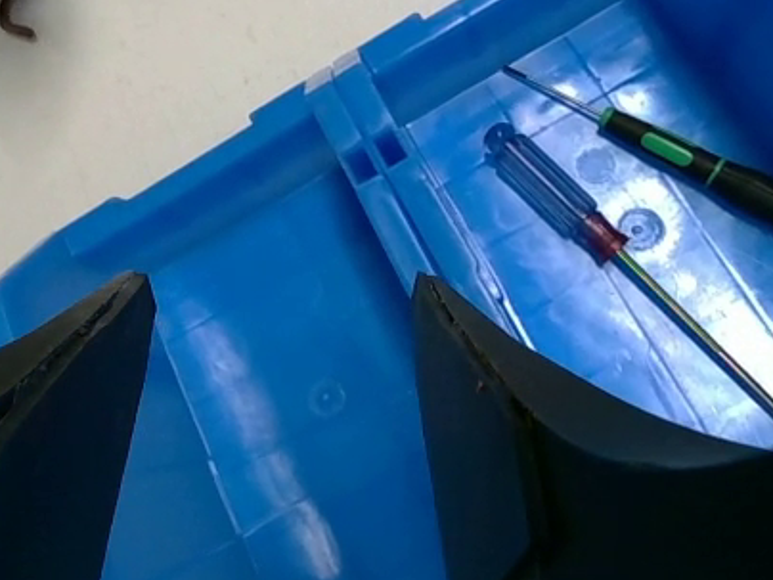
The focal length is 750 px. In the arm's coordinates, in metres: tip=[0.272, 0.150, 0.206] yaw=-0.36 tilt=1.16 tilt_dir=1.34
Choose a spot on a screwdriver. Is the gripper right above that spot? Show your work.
Screwdriver: at (756, 194)
Going straight down, the gripper lands at: (421, 356)
Error right in the picture ≈ 0.135 m
Error up in the picture ≈ 0.058 m
Picture right, in the arm's axes = (cos(yaw), sin(yaw)) = (cos(-0.36), sin(-0.36)) = (0.936, -0.352)
Picture up, in the arm's axes = (-sin(yaw), cos(yaw)) = (0.352, 0.936)
Move = error right · picture right + error up · picture up = 0.135 · (0.936, -0.352) + 0.058 · (0.352, 0.936) = (0.147, 0.007) m
Target = tip + move = (0.272, 0.150) + (0.147, 0.007) = (0.419, 0.157) m
Length of the move = √(0.147² + 0.007²) = 0.147 m
Lined up (within 0.02 m)? 0.147 ≥ 0.02, so no
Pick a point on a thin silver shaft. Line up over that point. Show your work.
Thin silver shaft: at (729, 366)
Going straight down, the gripper lands at: (421, 356)
Error right in the picture ≈ 0.121 m
Error up in the picture ≈ -0.007 m
Picture right, in the arm's axes = (cos(yaw), sin(yaw)) = (cos(-0.36), sin(-0.36)) = (0.936, -0.352)
Picture up, in the arm's axes = (-sin(yaw), cos(yaw)) = (0.352, 0.936)
Move = error right · picture right + error up · picture up = 0.121 · (0.936, -0.352) + (-0.007) · (0.352, 0.936) = (0.111, -0.049) m
Target = tip + move = (0.272, 0.150) + (0.111, -0.049) = (0.383, 0.101) m
Length of the move = √(0.111² + (-0.049)²) = 0.121 m
Lined up already (within 0.02 m)? 0.121 ≥ 0.02, so no
